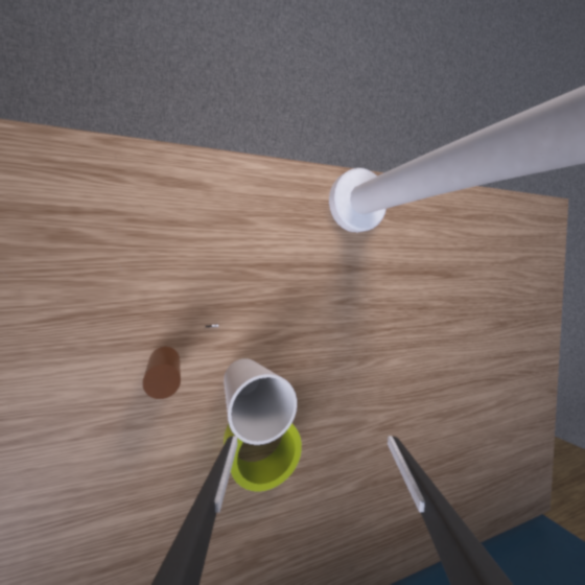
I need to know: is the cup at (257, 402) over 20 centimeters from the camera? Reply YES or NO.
YES.
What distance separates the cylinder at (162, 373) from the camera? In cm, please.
30.2 centimeters.
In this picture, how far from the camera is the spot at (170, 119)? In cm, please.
112.8 centimeters.
